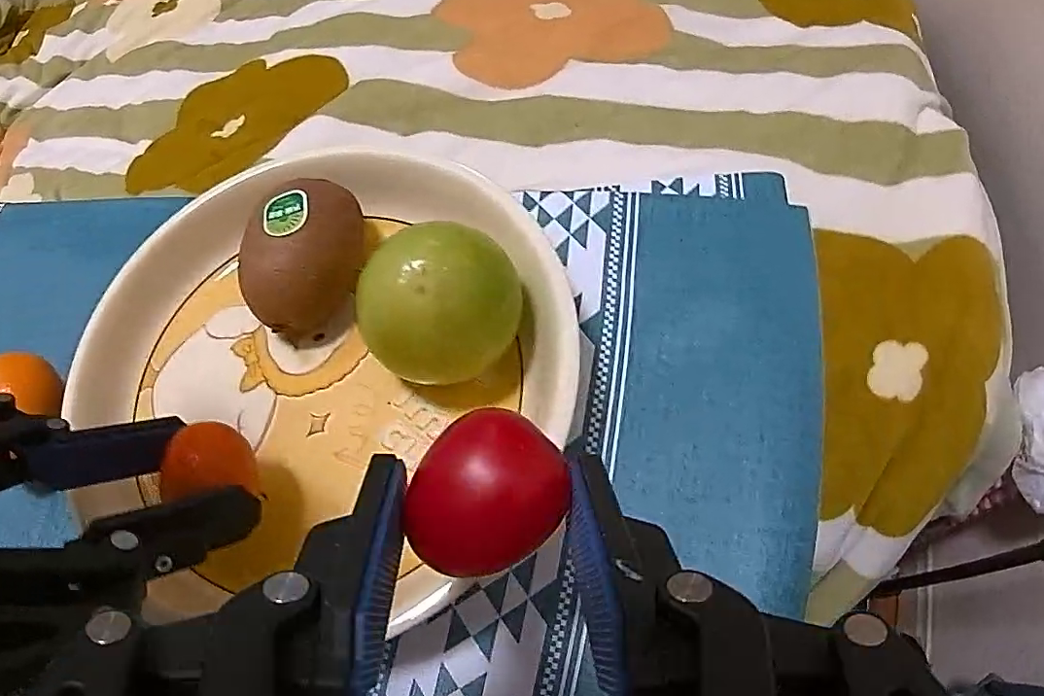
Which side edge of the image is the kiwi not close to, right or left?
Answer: right
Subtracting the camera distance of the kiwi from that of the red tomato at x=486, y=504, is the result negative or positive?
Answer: negative
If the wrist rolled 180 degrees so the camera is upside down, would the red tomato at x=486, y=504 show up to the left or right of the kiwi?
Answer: left
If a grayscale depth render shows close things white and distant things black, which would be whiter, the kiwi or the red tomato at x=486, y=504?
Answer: the red tomato
